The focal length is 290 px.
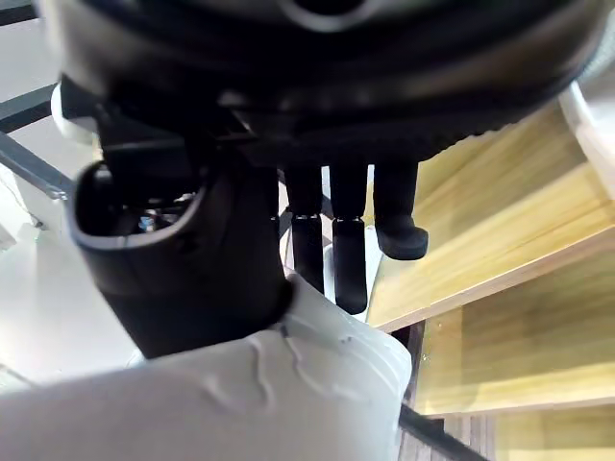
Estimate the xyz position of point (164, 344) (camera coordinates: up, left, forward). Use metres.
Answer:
(-0.023, 0.031, 0.061)

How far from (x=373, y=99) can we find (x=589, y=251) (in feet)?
0.744

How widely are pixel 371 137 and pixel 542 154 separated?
320 millimetres

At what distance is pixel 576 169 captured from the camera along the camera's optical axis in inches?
9.44

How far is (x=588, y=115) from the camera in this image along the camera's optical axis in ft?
0.690

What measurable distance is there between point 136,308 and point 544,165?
35.1 centimetres

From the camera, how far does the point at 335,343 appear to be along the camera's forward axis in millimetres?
73

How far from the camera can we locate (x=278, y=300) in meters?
0.074

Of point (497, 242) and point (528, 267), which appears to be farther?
point (497, 242)

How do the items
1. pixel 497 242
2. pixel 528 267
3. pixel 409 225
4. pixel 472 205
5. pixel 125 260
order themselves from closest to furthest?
pixel 125 260 < pixel 409 225 < pixel 528 267 < pixel 497 242 < pixel 472 205

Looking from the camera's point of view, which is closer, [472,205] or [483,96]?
[483,96]

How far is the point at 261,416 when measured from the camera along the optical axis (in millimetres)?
57

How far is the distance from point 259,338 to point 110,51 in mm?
58

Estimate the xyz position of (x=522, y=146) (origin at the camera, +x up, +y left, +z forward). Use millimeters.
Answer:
(101, -236, 326)

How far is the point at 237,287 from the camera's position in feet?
0.200

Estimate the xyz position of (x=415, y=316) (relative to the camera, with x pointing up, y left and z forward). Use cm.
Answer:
(-8.7, -11.2, 31.5)

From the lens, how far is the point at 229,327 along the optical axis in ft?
0.208

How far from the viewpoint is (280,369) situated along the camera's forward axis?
0.062 metres

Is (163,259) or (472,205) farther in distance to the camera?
(472,205)

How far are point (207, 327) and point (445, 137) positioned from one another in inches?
2.65

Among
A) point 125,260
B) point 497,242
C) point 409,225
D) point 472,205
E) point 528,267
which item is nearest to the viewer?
point 125,260

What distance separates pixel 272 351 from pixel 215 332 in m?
0.013

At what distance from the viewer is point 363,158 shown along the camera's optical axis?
7.8cm
